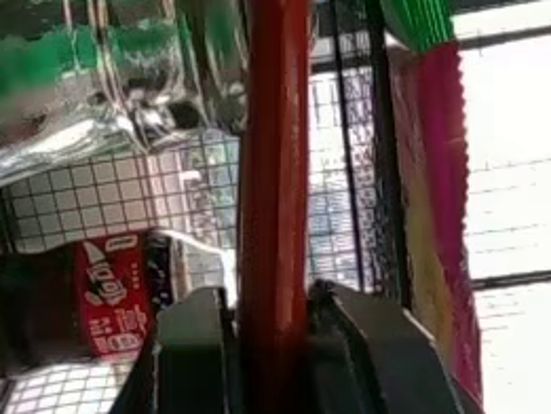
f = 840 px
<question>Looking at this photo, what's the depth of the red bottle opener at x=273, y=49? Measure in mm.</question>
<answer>Looks like 82 mm.</answer>
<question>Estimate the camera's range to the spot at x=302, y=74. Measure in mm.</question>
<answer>About 82 mm from the camera.</answer>
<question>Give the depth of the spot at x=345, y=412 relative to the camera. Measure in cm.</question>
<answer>Its depth is about 7.0 cm.</answer>
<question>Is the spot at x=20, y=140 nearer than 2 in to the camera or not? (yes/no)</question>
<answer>no</answer>
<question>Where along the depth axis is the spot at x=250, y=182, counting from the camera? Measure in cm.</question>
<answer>Around 7.9 cm.</answer>
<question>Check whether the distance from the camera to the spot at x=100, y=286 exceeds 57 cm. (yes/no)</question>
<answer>no</answer>
